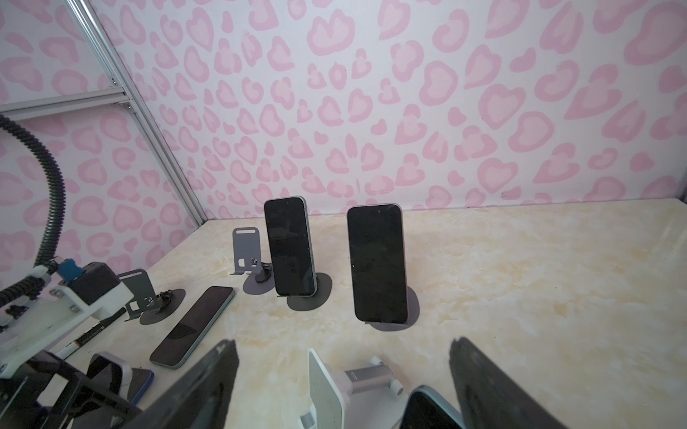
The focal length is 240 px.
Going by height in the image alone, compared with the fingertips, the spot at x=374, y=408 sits lower.
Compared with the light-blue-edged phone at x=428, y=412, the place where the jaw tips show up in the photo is higher.
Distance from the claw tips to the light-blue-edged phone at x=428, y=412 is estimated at 4 in.
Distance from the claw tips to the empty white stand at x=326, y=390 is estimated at 6 in.
